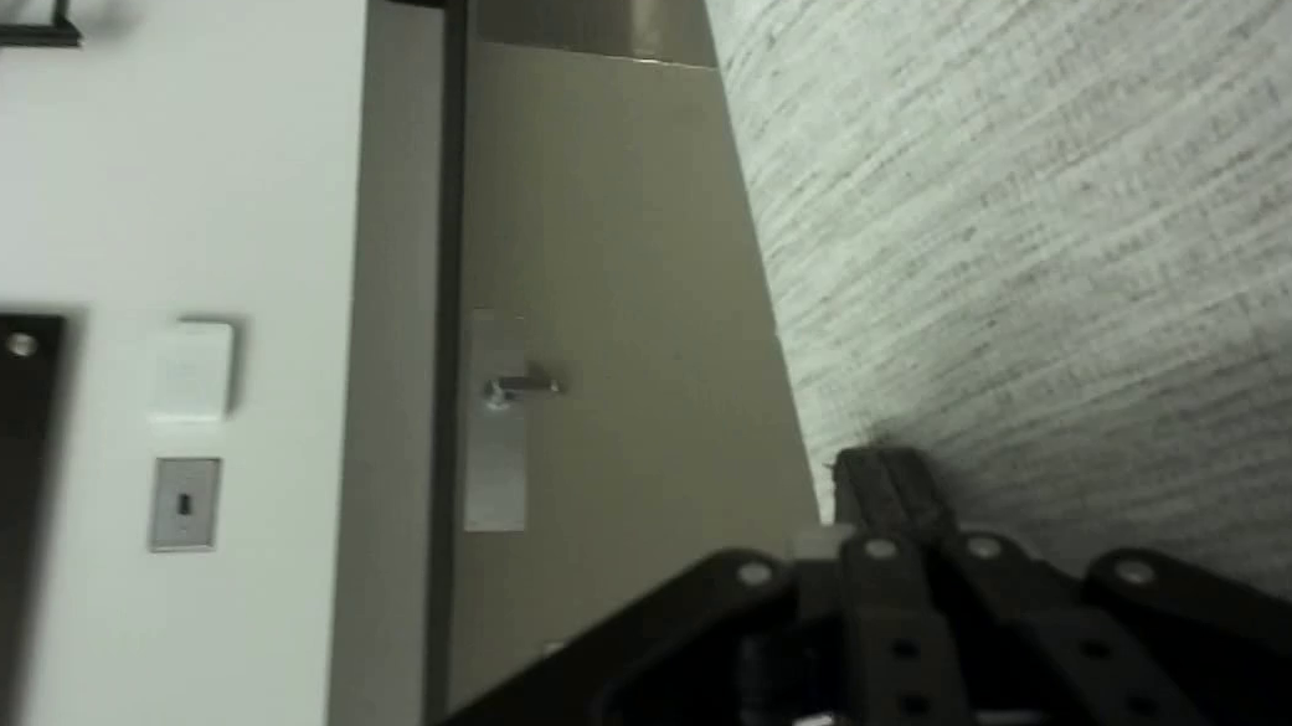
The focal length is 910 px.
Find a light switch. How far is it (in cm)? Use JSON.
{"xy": [197, 341], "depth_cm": 117.3}
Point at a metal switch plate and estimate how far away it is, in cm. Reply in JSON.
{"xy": [186, 474], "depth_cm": 112.9}
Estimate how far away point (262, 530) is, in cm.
113.5
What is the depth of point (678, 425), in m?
1.872
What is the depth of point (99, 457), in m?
1.109
